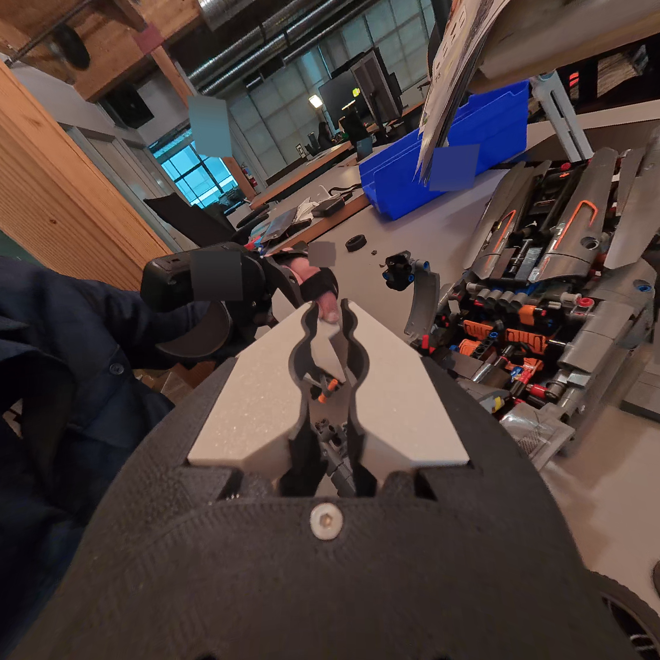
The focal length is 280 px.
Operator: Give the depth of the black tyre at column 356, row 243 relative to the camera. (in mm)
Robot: About 547 millimetres.
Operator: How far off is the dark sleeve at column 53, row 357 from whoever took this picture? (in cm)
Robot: About 26.2 centimetres.
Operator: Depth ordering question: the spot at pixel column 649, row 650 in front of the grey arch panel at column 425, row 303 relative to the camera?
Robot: Yes.
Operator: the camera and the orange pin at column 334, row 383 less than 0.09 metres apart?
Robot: No.
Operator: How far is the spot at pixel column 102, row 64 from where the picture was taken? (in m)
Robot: About 3.696 metres.
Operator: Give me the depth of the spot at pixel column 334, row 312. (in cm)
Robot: About 27.5 centimetres.
